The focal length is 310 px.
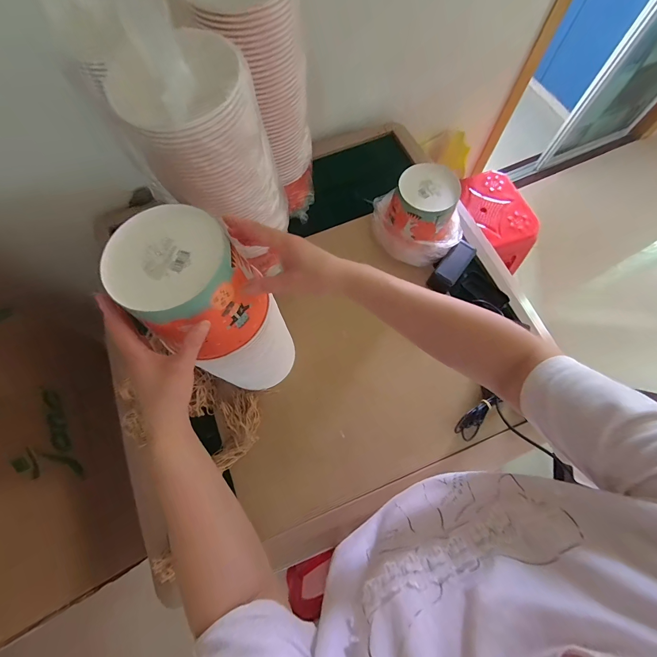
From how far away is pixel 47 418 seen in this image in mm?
678

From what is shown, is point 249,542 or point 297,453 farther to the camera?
point 297,453

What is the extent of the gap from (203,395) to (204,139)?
46.4 centimetres

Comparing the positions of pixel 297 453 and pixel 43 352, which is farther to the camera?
pixel 43 352

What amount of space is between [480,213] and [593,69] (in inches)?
72.13

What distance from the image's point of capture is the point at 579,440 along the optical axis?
0.26m

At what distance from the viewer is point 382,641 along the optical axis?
237 mm

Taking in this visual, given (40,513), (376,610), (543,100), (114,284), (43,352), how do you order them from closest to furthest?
(376,610) < (114,284) < (40,513) < (43,352) < (543,100)

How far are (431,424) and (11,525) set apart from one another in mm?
765

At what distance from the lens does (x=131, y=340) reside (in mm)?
323

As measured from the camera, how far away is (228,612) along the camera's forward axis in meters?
0.29

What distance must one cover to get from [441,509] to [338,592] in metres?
0.14

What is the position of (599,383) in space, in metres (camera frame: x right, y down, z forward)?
(0.231, 0.047, 0.266)

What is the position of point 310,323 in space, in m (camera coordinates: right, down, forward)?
(-0.040, -0.010, 0.673)

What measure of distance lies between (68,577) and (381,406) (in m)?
0.67

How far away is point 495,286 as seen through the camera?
0.74 metres

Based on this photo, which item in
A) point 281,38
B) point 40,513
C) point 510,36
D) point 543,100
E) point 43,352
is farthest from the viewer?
point 543,100

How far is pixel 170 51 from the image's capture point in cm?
32.2

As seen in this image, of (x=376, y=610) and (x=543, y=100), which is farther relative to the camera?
(x=543, y=100)

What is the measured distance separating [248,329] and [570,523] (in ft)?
1.23

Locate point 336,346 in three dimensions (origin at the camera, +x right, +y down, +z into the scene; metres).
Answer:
(0.017, 0.038, 0.671)

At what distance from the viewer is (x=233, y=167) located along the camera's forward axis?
433 mm

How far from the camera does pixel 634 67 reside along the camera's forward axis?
148.0 centimetres
